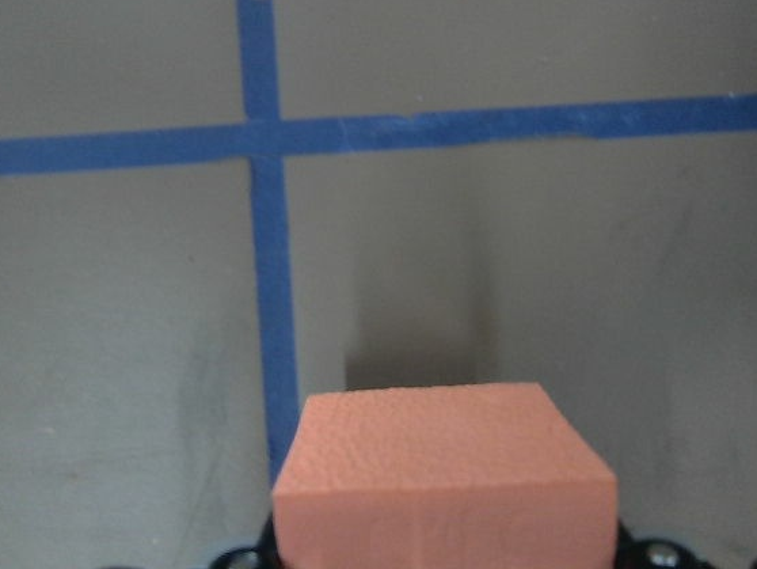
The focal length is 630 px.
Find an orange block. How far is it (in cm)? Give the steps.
Pixel: (467, 488)
Edges: (274, 487), (615, 487)
Apparent size = 615 − 274 = 341 px
Real size ≈ 5.8 cm
Depth = focal length × real size ÷ apparent size = 630 × 5.8 ÷ 341 = 10.7 cm
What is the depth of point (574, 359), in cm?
18.0
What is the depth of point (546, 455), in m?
0.116
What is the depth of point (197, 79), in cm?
17.5
